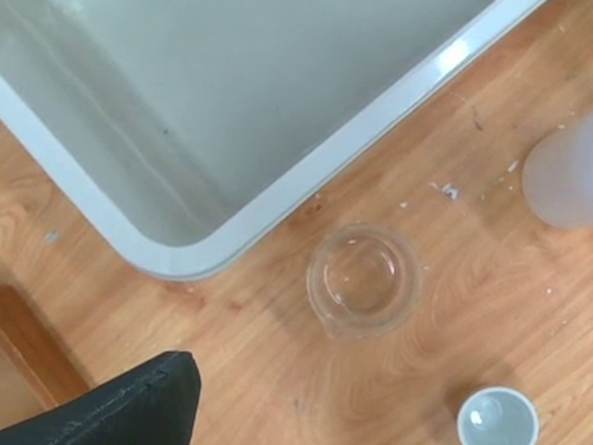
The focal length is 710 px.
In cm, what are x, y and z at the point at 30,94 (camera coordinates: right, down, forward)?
(-10.4, -5.0, 30.4)

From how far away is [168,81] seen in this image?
0.430 metres

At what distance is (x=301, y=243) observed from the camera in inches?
16.69

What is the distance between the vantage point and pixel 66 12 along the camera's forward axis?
43.3 centimetres

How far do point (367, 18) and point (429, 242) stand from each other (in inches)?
5.33

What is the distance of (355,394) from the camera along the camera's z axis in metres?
0.418

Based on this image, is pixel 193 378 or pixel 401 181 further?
pixel 401 181

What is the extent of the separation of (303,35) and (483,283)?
0.180m

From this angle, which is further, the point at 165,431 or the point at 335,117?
the point at 335,117

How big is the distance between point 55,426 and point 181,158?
1.073 ft

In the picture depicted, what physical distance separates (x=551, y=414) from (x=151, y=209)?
0.263 metres

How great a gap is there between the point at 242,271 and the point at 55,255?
4.22 inches

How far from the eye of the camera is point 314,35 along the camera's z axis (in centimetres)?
42.5

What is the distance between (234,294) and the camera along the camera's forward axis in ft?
1.394

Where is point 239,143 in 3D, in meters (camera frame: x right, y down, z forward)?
(-0.031, -0.045, 0.425)

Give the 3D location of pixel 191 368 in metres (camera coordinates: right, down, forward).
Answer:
(-0.021, 0.031, 0.150)

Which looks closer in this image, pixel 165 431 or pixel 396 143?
pixel 165 431

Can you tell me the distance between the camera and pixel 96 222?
283 millimetres

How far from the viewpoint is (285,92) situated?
424 millimetres

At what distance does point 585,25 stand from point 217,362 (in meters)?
0.299

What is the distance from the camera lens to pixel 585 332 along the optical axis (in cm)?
41.1
